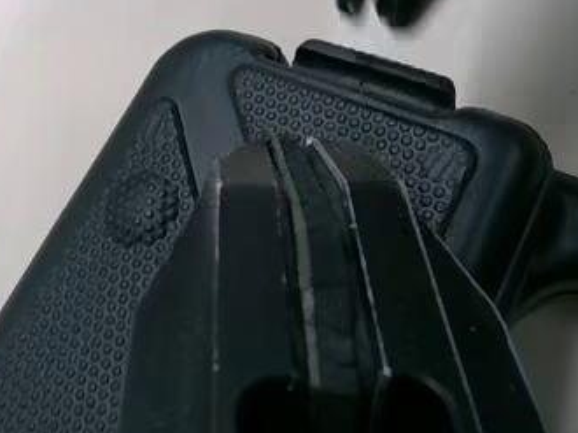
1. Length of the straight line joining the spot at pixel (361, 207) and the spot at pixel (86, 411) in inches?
2.4 inches.
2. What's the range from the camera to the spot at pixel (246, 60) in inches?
4.8 inches.
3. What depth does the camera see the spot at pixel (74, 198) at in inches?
4.8 inches.
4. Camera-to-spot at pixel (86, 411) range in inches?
4.2 inches.
